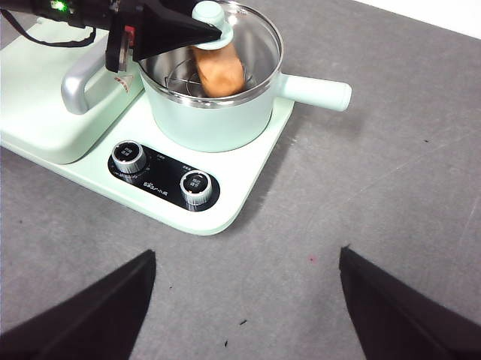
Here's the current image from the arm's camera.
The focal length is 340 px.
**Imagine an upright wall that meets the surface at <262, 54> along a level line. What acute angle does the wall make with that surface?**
Roughly 15°

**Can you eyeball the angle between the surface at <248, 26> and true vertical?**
Roughly 21°

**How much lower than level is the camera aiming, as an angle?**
Roughly 60°

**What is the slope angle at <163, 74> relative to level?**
Roughly 73°

